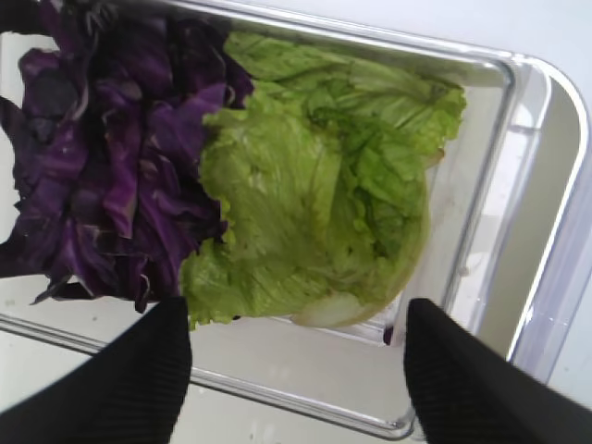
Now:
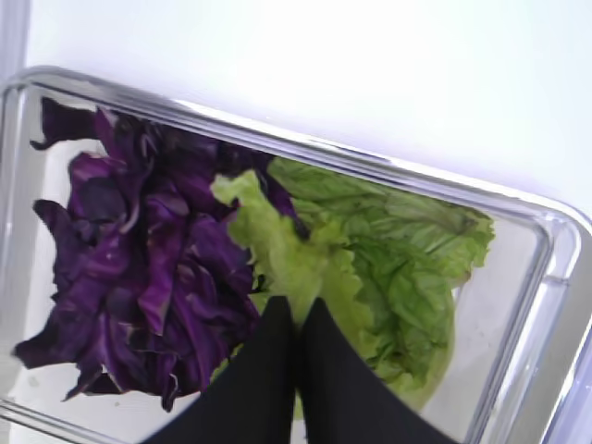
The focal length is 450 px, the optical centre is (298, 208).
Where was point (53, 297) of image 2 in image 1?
[16, 205]
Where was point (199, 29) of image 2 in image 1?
out of view
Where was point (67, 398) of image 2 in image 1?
[35, 301]
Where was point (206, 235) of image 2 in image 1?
[165, 123]
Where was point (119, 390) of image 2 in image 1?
[91, 295]
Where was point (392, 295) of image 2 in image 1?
[360, 170]
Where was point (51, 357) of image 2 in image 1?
[19, 266]
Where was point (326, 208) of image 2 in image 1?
[289, 88]
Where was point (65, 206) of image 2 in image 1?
[19, 106]
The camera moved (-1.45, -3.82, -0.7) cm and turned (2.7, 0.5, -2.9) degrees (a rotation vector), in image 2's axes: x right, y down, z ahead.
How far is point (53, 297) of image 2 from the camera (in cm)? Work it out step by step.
In image 1: (16, 205)
Lens distortion: small
With the camera's turn undone = (16, 205) rotated by (-2.7, -0.5, 2.9) degrees = (10, 212)
Shift in y = 212 - 297 = -85 px
Pixels from centre = 212 - 208 = 4 px
Depth = (focal length × move down - pixels from centre × move ahead) / shift = (450 × (-3.82) - 4 × (-0.7)) / (-85) = (-1719 - (-2.8)) / (-85) = -1716.2 / (-85) = 20.2 cm
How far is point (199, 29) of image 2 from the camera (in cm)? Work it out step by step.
In image 1: out of view, so can't triangulate
Estimated depth ≈ 19.0 cm
